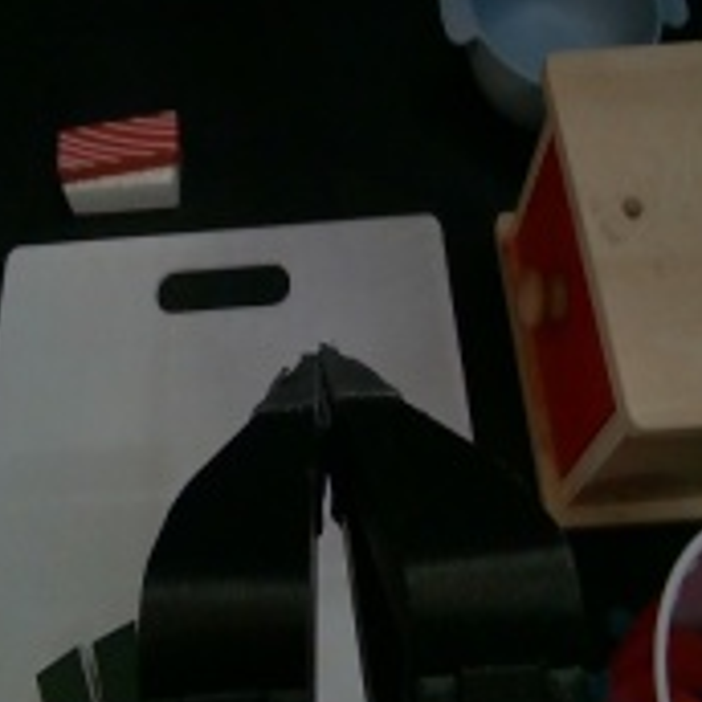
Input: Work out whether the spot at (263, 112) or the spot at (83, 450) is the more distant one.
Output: The spot at (263, 112), it's more distant.
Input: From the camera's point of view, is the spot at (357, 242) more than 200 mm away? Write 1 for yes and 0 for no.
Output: 1
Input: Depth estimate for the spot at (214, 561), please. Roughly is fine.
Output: It's about 75 mm away.
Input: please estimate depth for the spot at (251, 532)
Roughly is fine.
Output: Depth: 79 mm.
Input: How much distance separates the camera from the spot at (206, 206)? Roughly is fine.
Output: Estimated at 408 mm.
